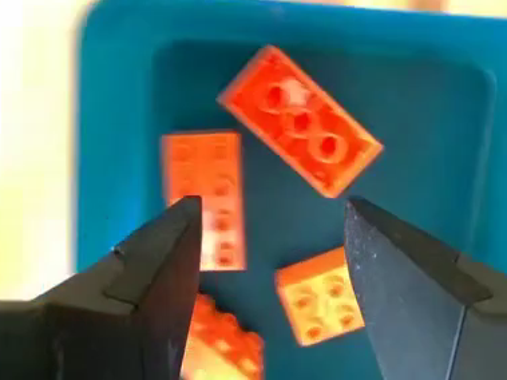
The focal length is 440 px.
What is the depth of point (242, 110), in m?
0.186
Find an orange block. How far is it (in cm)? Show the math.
Position in the image: (273, 98)
Edges: (243, 70), (358, 173)
Size in the image = √((358 − 243)² + (173 − 70)²) = 154 px
True size ≈ 6.6 cm
Distance = focal length × true size / size in the image = 440 × 6.6 / 154 = 18.9 cm
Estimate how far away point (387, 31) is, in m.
0.174
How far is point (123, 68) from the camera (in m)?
0.170
